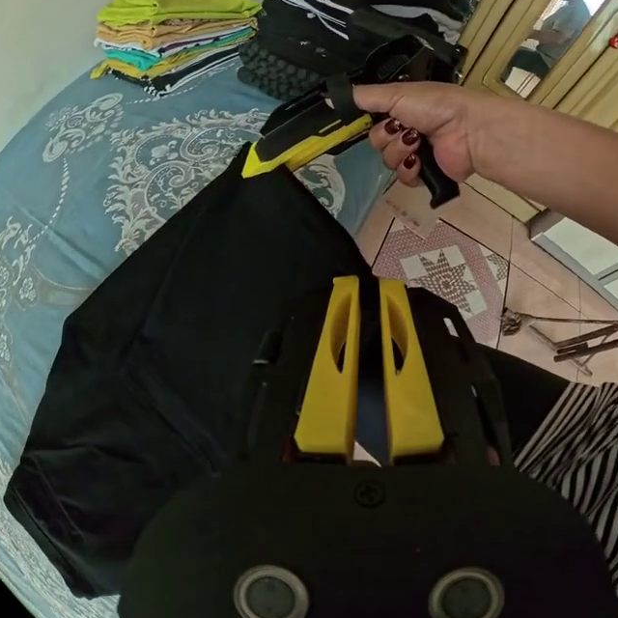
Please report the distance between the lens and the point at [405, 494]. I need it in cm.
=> Looks like 4.7 cm.
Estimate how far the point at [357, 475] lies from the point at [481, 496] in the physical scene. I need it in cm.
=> They're about 2.7 cm apart.
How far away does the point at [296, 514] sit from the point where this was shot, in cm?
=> 4.8 cm, roughly.
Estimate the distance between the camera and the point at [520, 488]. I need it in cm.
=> About 4.0 cm from the camera.
